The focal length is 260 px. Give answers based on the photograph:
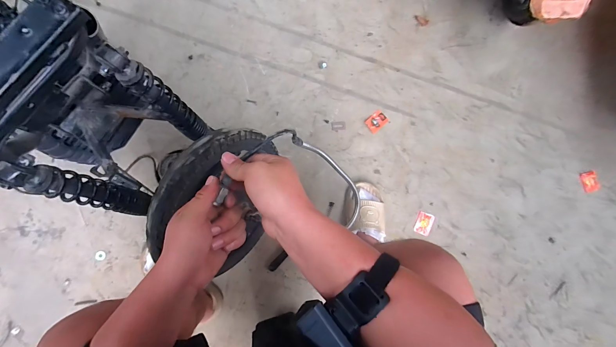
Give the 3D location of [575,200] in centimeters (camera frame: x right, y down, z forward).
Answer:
(86.6, 8.7, 85.5)

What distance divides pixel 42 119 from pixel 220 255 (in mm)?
257

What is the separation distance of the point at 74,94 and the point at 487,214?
1.15 metres

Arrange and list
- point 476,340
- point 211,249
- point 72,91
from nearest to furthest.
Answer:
point 476,340 < point 211,249 < point 72,91

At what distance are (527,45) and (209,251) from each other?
3.777 ft

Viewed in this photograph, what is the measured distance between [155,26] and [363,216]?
0.90m

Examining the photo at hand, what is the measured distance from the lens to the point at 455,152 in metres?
0.89

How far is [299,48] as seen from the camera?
889 mm

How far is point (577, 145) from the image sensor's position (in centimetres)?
81.4

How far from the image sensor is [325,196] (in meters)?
0.84

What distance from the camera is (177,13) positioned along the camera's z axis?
0.88 metres

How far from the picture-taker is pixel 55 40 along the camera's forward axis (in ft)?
0.86

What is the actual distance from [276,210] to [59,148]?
28.67 inches

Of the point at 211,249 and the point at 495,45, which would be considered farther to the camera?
the point at 495,45

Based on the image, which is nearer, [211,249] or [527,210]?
[211,249]

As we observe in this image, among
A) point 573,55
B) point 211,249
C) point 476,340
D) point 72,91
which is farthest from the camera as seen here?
point 573,55

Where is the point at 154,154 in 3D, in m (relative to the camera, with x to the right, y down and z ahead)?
(-0.493, -0.061, 0.846)

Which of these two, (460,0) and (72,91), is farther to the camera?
(460,0)

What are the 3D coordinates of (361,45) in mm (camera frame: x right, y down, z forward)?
(183, -435, 896)

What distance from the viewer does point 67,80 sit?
0.54 meters

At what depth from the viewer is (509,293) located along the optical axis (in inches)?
33.16

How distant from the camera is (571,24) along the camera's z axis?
0.83 meters

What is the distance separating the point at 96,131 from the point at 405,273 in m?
0.66
